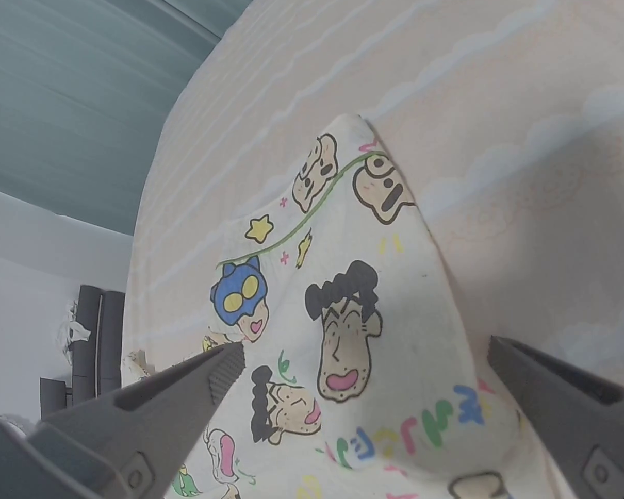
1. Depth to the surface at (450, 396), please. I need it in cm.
8.2 cm
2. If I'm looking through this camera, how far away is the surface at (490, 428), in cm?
7.1 cm
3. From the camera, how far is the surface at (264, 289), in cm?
18.1 cm
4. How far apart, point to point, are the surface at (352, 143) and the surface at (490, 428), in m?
0.151 m
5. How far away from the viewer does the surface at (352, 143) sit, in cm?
14.6 cm
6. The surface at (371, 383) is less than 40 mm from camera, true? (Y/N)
N
